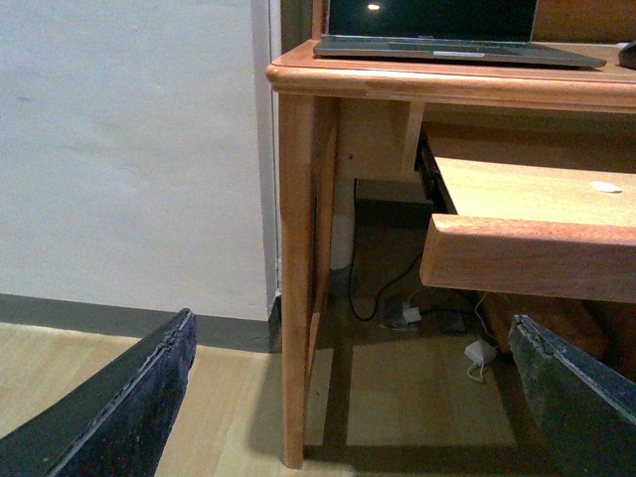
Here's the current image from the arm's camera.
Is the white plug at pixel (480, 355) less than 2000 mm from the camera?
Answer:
Yes.
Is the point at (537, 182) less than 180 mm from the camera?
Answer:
No.
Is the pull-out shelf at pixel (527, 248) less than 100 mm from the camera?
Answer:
No.
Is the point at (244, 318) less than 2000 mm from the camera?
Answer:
Yes.
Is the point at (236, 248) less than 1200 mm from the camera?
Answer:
Yes.
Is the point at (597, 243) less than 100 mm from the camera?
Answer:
No.
